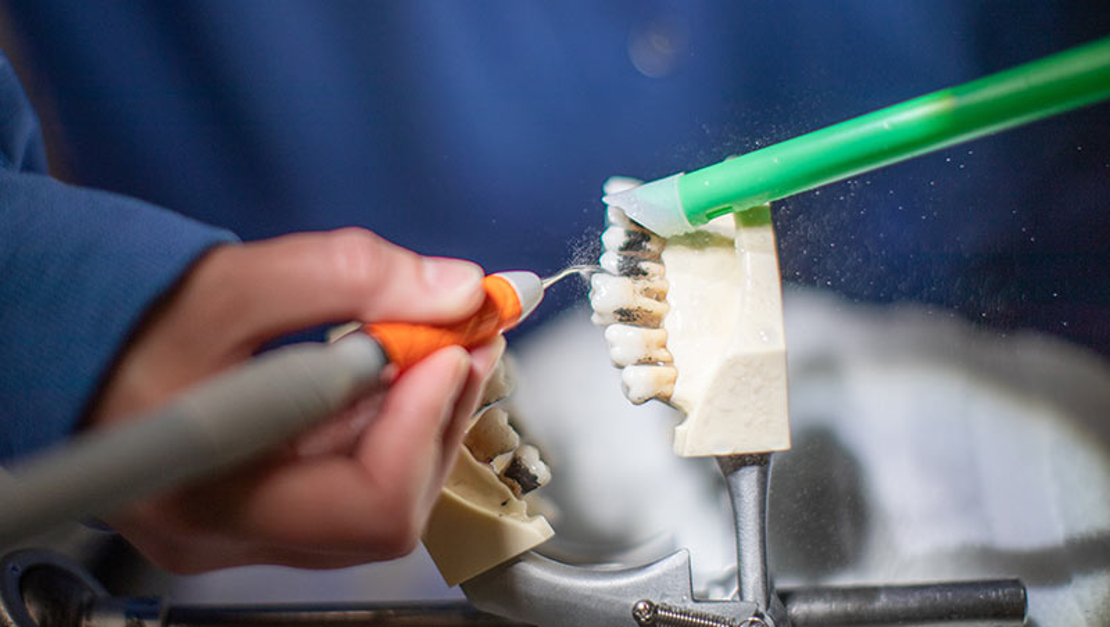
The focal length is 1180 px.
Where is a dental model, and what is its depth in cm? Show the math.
Pixel: (698, 328)
Edge pixels: (632, 181), (754, 452)
Size in the image = sqrt((754 - 632)^2 + (452 - 181)^2) = 297 px
Actual size ≈ 6.0 cm
Depth = focal length * actual size / size in the image = 1180 * 6.0 / 297 = 23.8 cm
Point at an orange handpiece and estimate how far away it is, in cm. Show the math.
Pixel: (453, 335)
Edge pixels: (382, 348), (519, 303)
Size in the image = sqrt((519 - 382)^2 + (348 - 303)^2) = 144 px
Actual size ≈ 2.5 cm
Depth = focal length * actual size / size in the image = 1180 * 2.5 / 144 = 20.5 cm
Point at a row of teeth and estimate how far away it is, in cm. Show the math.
Pixel: (634, 304)
Edge pixels: (615, 182), (645, 401)
Size in the image = sqrt((645 - 615)^2 + (401 - 182)^2) = 221 px
Actual size ≈ 4.5 cm
Depth = focal length * actual size / size in the image = 1180 * 4.5 / 221 = 24.0 cm
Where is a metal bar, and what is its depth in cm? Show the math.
Pixel: (749, 522)
Edge pixels: (744, 455), (761, 608)
Size in the image = sqrt((761 - 744)^2 + (608 - 455)^2) = 154 px
Actual size ≈ 3.1 cm
Depth = focal length * actual size / size in the image = 1180 * 3.1 / 154 = 23.8 cm
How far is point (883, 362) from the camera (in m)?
0.272
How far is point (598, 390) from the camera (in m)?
0.276
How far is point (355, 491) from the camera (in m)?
0.191
